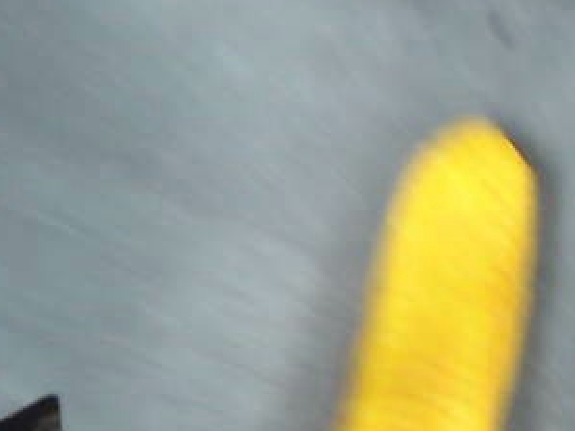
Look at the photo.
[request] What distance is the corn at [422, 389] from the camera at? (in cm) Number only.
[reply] 20.2
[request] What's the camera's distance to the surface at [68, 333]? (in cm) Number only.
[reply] 23.5
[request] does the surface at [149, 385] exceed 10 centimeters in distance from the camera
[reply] Yes.
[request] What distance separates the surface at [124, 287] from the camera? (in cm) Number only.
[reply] 23.7
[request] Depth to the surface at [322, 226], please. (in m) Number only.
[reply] 0.233
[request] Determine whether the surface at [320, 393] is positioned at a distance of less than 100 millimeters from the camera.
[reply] No.
